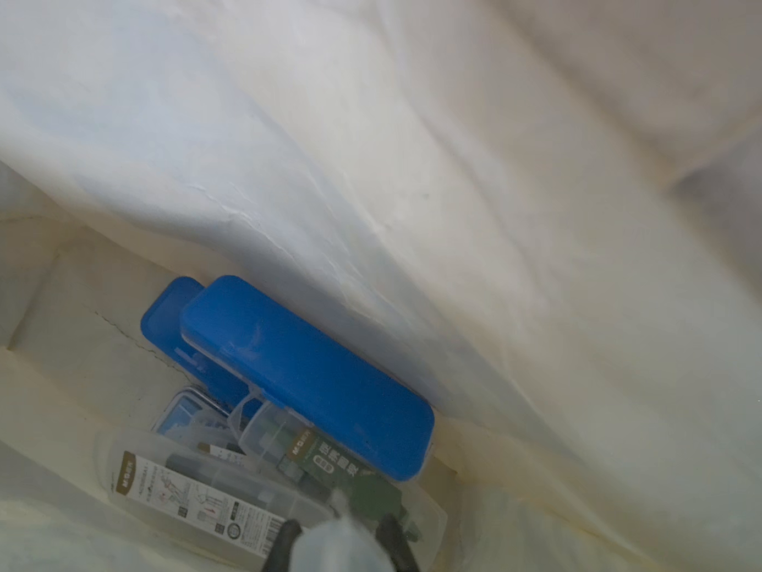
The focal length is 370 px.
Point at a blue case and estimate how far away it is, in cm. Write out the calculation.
Pixel: (310, 375)
Edges: (193, 299), (427, 452)
Apparent size = √((427 - 193)² + (452 - 299)²) = 280 px
True size ≈ 15.8 cm
Depth = focal length × true size / apparent size = 370 × 15.8 / 280 = 20.9 cm
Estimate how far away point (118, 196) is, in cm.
18.1
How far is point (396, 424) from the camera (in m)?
0.211
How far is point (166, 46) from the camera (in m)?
0.105
